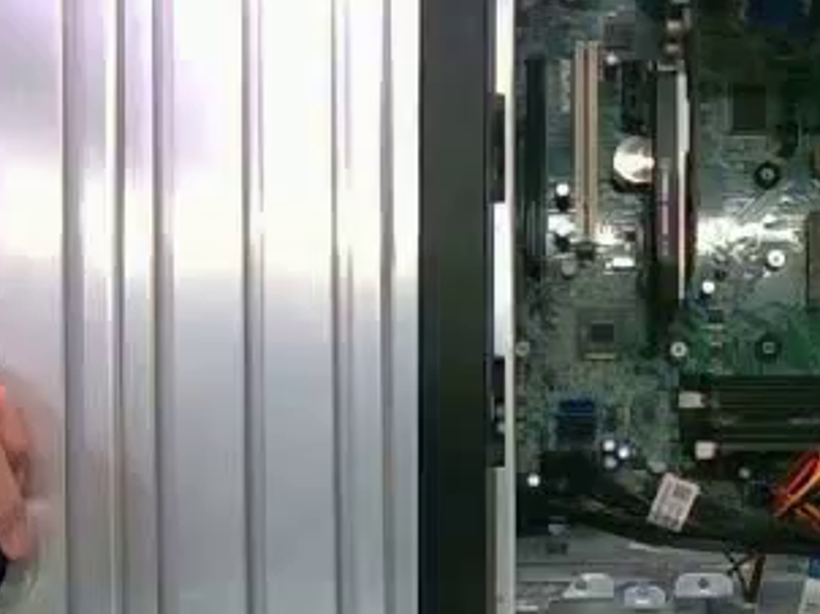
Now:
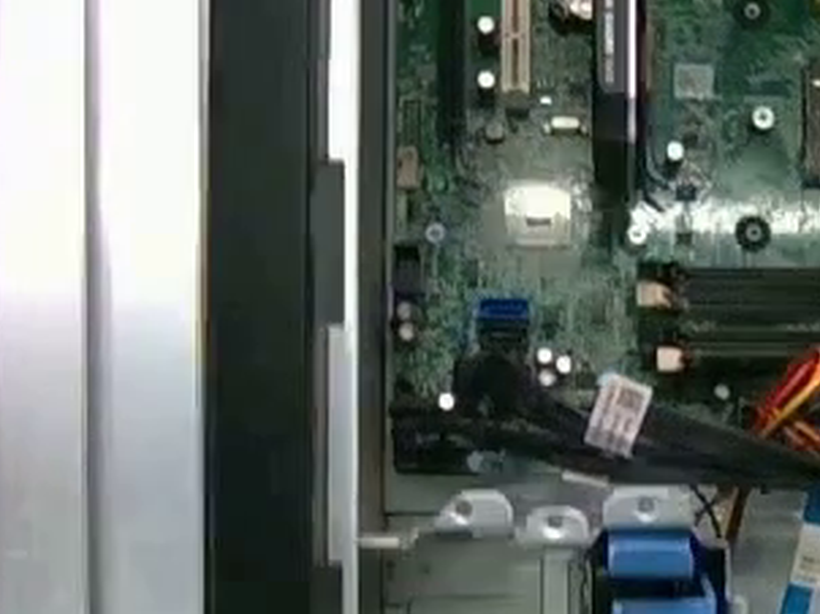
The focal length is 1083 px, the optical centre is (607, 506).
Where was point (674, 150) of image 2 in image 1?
[708, 286]
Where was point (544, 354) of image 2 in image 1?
[608, 444]
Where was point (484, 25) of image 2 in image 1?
[562, 189]
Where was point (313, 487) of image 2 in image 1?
[488, 574]
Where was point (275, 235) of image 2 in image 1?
[463, 409]
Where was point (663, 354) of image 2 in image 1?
[701, 446]
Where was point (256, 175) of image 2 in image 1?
[450, 369]
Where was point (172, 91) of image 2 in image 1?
[312, 231]
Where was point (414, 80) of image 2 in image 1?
hidden
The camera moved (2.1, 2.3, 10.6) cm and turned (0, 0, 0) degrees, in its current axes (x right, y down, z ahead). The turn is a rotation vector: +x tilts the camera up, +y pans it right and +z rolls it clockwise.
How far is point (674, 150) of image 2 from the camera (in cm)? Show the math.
Match in image 1: (708, 286)
Lens distortion: small
Without the rotation = (708, 286) rotated by (0, 0, 0) degrees = (708, 286)
Parallax in y = 286 − 150 = 136 px
Pixels from centre = 286 − 506 = -220 px
Depth = (focal length × move down − pixels from centre × move ahead) ÷ parallax = (1083 × 2.3 − (-220) × 10.6) ÷ 136 = (2490.9 − (-2332)) ÷ 136 = 4822.9 ÷ 136 = 35.5 cm
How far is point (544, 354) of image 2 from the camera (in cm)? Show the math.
Match in image 1: (608, 444)
Lens distortion: small
Without the rotation = (608, 444) rotated by (0, 0, 0) degrees = (608, 444)
Parallax in y = 444 − 354 = 90 px
Pixels from centre = 444 − 506 = -62 px
Depth = (focal length × move down − pixels from centre × move ahead) ÷ parallax = (1083 × 2.3 − (-62) × 10.6) ÷ 90 = (2490.9 − (-657.2)) ÷ 90 = 3148.1 ÷ 90 = 35.0 cm
